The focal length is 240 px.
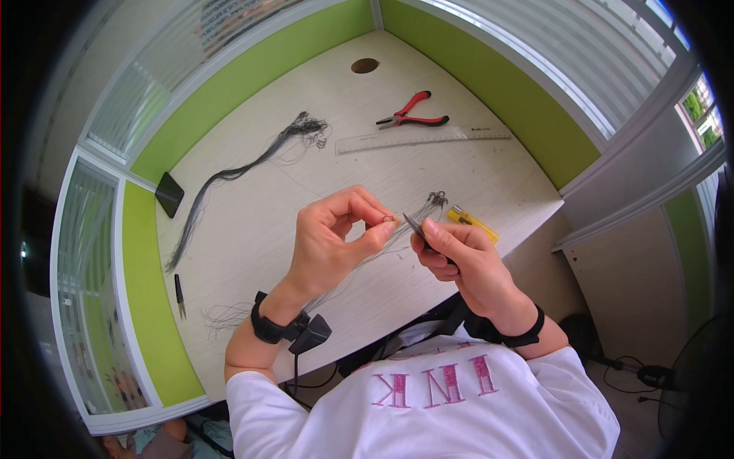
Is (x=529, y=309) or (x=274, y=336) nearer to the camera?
(x=529, y=309)

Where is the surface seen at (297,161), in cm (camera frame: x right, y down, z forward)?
(-14.0, -11.3, 38.6)

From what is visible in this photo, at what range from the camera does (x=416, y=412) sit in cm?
17.2

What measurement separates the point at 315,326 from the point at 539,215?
360mm

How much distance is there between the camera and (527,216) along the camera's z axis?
31.0 cm

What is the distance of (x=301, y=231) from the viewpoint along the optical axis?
0.192 metres

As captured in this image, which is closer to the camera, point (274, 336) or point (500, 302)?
point (500, 302)

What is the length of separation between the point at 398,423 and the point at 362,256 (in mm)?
158

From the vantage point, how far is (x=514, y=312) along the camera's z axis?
0.198 meters

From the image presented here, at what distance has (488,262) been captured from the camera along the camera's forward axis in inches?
7.38

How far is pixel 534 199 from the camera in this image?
31.5 centimetres

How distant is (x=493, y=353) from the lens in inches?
8.48

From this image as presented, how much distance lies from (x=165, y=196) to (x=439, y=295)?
67.7 centimetres

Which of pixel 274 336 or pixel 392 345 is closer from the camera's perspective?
pixel 274 336

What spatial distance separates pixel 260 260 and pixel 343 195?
24.0 cm

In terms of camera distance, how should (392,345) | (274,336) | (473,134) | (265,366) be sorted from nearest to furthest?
(274,336) < (265,366) < (473,134) < (392,345)

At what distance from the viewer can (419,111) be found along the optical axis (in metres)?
0.374

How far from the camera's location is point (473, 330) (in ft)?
0.907

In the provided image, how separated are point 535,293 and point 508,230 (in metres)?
1.000

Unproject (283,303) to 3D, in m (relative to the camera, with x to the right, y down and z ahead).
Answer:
(-0.094, 0.077, 0.212)

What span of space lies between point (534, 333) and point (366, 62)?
23.33 inches

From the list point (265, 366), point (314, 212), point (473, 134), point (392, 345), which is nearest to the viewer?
point (314, 212)

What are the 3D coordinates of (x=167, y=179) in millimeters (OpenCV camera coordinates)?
(-583, -129, 447)
